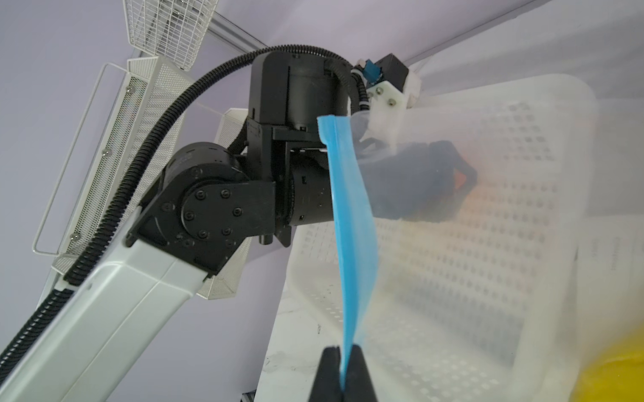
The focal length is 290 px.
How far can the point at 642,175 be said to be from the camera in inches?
8.60

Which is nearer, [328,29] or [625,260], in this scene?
[625,260]

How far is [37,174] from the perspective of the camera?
500 mm

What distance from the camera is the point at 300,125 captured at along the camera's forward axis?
19.1 centimetres

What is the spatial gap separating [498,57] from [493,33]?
0.137ft

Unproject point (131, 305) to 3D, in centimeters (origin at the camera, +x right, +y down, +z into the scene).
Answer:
(-12.0, 6.2, 19.1)

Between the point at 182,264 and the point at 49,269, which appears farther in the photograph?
the point at 49,269

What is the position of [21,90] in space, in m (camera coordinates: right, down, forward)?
(-0.482, -0.167, 0.489)

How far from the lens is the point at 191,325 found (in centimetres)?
64.3

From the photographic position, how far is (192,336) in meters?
0.64

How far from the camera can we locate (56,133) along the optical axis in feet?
1.67

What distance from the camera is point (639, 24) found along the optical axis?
9.57 inches

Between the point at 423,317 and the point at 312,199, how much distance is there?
240mm

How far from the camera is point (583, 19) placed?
28.5 centimetres

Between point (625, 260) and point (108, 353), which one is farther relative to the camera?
point (625, 260)

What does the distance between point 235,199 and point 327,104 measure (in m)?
0.08

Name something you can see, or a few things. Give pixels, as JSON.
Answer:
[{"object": "light-blue zipper", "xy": [351, 224]}]

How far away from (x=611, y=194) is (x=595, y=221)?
0.083 feet
